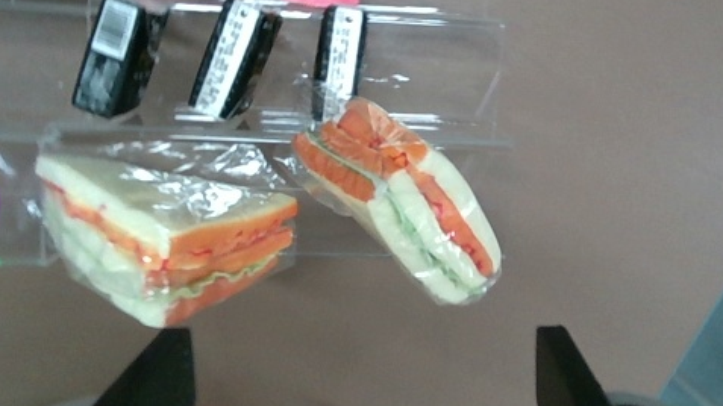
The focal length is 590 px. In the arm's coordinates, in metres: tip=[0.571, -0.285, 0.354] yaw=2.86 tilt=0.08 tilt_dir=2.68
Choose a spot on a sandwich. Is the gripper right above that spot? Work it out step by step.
Sandwich: at (400, 199)
Going straight down, the gripper lands at: (366, 214)
Error right in the image ≈ 0.017 m
Error up in the image ≈ 0.007 m
Image right, in the arm's axes = (cos(yaw), sin(yaw)) = (cos(2.86), sin(2.86)) = (-0.961, 0.278)
Image up, in the arm's axes = (-sin(yaw), cos(yaw)) = (-0.278, -0.961)
Move = error right × image right + error up × image up = 0.017 × (-0.961, 0.278) + 0.007 × (-0.278, -0.961) = (-0.018, -0.002) m
Target = tip + move = (0.571, -0.285) + (-0.018, -0.002) = (0.553, -0.287) m
Distance to move = √((-0.018)² + (-0.002)²) = 0.018 m
Lined up (within 0.02 m)? 0.018 < 0.02, so yes
